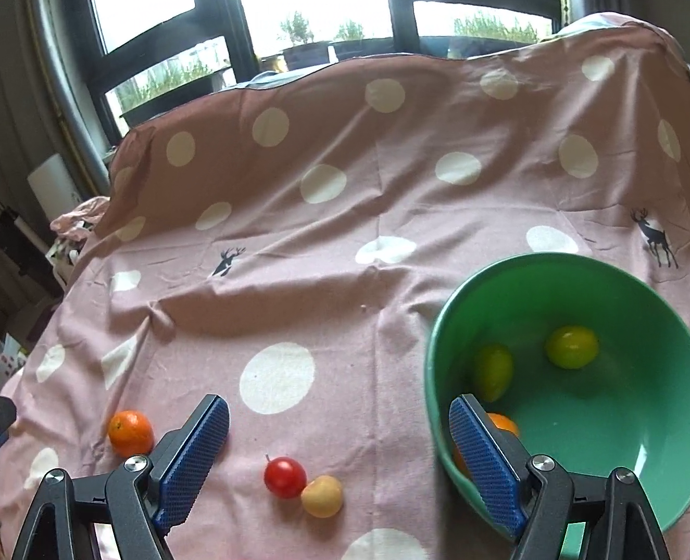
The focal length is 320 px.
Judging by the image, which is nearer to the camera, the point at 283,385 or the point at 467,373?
the point at 467,373

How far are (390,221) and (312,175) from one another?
150mm

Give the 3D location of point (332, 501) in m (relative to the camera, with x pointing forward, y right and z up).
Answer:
(0.158, -0.007, -0.132)

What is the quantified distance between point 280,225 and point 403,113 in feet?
0.89

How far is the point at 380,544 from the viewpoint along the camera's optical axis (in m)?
0.14

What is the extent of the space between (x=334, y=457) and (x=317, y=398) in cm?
5.3

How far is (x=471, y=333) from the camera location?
0.22 metres

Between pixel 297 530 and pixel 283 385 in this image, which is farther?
pixel 283 385

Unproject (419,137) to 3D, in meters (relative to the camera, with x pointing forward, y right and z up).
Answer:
(0.460, 0.116, 0.225)

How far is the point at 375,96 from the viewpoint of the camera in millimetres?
472

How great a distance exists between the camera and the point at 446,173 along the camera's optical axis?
16.96 inches

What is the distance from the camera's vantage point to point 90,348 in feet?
1.00

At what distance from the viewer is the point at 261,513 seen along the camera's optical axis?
172 millimetres

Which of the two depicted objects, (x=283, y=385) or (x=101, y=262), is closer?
(x=283, y=385)

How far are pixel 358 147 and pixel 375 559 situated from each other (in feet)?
1.63

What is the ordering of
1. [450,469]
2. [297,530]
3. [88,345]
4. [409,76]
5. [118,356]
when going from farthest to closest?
[409,76]
[88,345]
[118,356]
[297,530]
[450,469]

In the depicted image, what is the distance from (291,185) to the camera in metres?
0.46

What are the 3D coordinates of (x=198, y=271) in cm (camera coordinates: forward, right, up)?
(39.9, -19.6, 1.4)

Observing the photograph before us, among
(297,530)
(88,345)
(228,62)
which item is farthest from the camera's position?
(228,62)

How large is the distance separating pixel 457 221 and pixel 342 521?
1.127 feet

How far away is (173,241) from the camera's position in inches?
18.85

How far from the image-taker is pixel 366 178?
17.56 inches

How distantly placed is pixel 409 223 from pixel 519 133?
25.8cm
